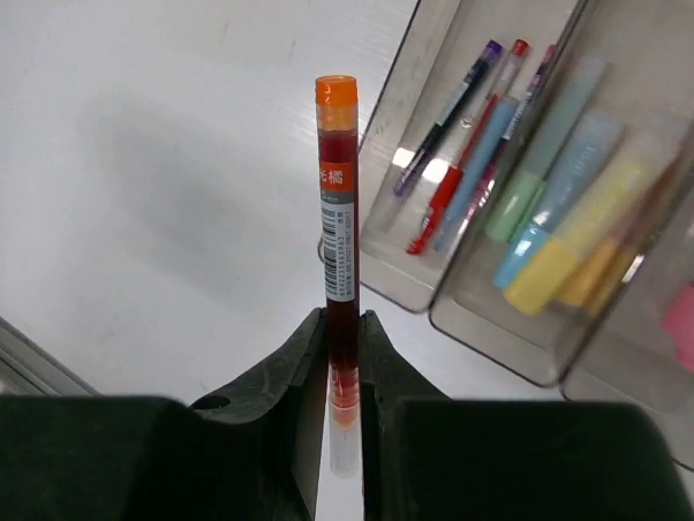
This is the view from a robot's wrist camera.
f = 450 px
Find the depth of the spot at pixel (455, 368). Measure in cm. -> 31.5 cm
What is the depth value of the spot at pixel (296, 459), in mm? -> 81 mm
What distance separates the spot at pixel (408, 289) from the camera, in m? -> 0.322 m
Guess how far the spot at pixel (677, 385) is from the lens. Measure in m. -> 0.261 m
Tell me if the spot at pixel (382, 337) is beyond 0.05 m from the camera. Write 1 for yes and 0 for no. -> 1
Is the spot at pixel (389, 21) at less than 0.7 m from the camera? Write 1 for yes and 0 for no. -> 1
